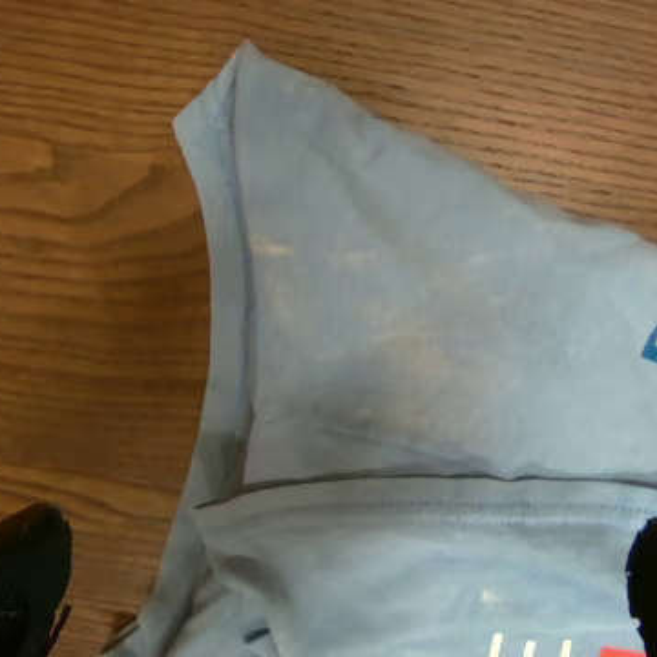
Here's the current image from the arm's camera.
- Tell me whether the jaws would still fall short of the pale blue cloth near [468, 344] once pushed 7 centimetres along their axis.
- yep
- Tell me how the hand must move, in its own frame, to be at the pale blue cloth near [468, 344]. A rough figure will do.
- The hand-frame displacement from the fingertips to the pale blue cloth near [468, 344] is 4 centimetres right, 3 centimetres down and 12 centimetres forward.
